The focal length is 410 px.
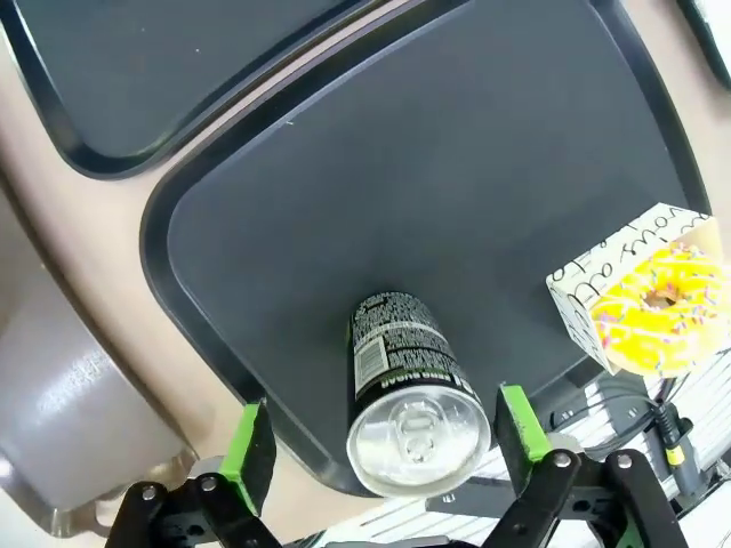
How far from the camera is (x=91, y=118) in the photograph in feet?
0.676

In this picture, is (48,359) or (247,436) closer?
(247,436)

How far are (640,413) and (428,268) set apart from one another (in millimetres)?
431

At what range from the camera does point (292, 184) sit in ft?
0.732

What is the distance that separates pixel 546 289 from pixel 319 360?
0.490 ft

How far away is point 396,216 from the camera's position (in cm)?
22.9

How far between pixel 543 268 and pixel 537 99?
0.102m

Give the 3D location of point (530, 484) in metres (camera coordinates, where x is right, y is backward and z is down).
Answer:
(0.040, -0.086, 0.050)

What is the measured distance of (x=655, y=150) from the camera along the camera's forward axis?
218mm

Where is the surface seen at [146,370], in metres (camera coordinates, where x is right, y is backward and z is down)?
(-0.151, -0.255, 0.063)

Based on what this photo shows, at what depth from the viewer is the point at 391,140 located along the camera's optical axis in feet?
0.714

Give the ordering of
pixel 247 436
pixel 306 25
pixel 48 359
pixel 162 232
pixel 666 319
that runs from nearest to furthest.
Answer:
pixel 247 436, pixel 666 319, pixel 306 25, pixel 162 232, pixel 48 359

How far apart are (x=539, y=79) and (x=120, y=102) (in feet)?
0.822

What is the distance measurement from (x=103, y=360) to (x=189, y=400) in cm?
7.0

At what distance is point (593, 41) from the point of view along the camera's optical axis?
0.199 meters

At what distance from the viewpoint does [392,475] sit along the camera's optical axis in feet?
0.458

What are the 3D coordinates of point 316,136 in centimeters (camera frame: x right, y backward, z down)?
(-2.6, -21.6, -7.8)

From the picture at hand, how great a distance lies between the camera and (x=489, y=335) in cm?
25.1

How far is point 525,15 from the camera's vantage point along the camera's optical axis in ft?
0.643

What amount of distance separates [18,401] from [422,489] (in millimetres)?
352

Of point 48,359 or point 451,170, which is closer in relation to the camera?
point 451,170

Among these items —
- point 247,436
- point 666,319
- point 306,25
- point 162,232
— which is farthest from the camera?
point 162,232
